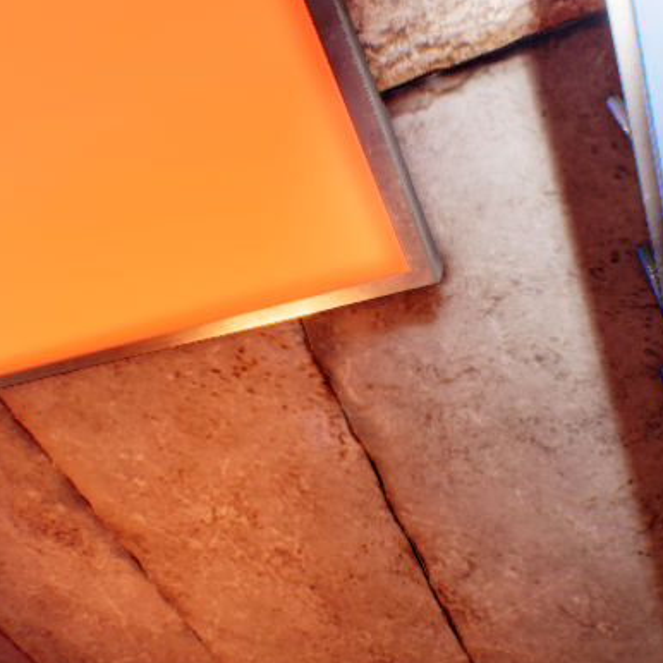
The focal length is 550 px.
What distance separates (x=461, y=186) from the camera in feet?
6.35

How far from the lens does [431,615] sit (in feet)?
11.3

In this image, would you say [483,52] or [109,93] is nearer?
[483,52]

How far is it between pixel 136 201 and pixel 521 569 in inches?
104

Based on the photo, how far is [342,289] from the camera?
217 cm

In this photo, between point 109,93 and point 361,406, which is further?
point 361,406

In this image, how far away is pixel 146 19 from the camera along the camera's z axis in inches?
72.0

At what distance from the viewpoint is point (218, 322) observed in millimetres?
2454

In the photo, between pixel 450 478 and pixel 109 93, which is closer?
pixel 109 93

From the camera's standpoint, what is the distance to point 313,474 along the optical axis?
120 inches

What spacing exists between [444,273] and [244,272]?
0.80 meters

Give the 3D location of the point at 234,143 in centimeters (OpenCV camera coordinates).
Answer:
(-34, -68, 197)

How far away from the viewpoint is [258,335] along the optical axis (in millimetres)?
2645

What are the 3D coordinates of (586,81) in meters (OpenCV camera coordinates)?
(0.83, -0.81, 1.64)

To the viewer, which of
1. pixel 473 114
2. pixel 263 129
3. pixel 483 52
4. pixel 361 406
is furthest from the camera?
pixel 361 406

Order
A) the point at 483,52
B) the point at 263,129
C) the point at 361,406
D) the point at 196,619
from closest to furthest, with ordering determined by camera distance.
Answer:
the point at 483,52 < the point at 263,129 < the point at 361,406 < the point at 196,619

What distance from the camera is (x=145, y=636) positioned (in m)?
4.63

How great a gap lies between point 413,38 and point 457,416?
5.29 ft

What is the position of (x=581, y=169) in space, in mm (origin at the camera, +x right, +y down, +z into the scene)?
(872, -567, 1785)

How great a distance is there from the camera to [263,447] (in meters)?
3.06

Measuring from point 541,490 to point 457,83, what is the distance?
1934 millimetres

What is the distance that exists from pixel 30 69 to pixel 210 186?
74 centimetres

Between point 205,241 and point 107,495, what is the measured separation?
7.21 feet
